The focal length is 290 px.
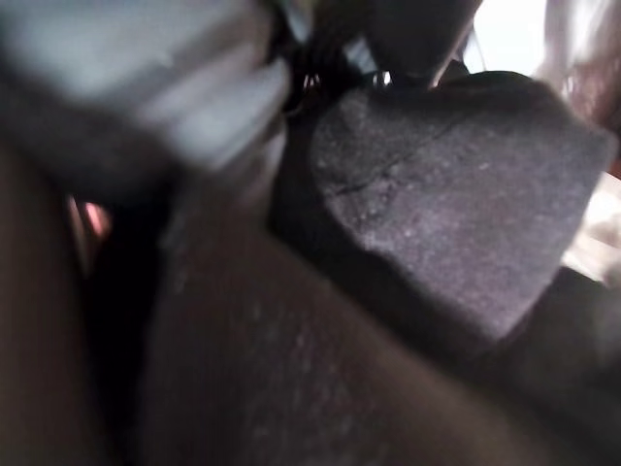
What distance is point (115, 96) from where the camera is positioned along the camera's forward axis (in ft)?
0.155

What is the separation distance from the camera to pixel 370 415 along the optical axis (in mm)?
52

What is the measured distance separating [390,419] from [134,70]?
6.9cm

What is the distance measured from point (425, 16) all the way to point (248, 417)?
3.12 inches

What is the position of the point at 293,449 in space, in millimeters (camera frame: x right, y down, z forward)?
(-2, 34, 47)

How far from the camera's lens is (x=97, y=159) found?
0.169 ft

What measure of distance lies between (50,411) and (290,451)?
0.136 ft

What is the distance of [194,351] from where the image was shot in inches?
1.58

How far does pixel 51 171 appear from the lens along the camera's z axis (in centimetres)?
5.2

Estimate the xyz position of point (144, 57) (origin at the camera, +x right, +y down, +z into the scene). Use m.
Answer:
(-0.026, -0.029, 0.047)

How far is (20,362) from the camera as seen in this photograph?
0.050 metres

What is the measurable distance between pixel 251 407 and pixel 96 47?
56 millimetres

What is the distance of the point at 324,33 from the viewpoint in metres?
0.064

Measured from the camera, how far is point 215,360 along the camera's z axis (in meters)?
0.038

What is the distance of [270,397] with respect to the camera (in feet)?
0.116

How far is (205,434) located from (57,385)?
0.091 ft

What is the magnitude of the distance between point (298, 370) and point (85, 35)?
0.058 metres

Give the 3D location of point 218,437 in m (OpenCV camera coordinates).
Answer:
(-0.010, 0.023, 0.033)
